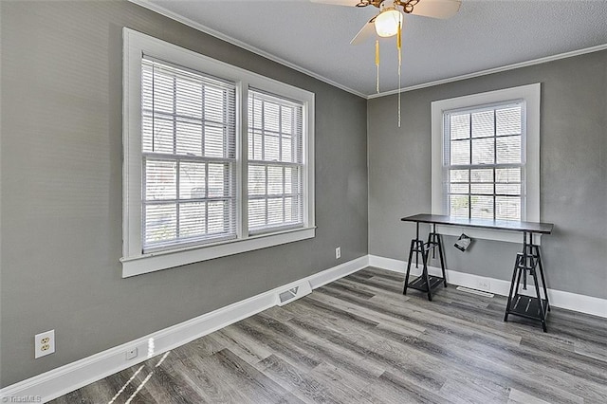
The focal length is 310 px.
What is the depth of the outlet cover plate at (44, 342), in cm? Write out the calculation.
Edges: (53, 329), (35, 358)
Actual span ~ 19.8 cm
Span in the image = sqrt((53 - 35)**2 + (358 - 329)**2) = 34 px
Distance = focal length * actual span / span in the image = 310 * 19.8 / 34 = 180.5 cm
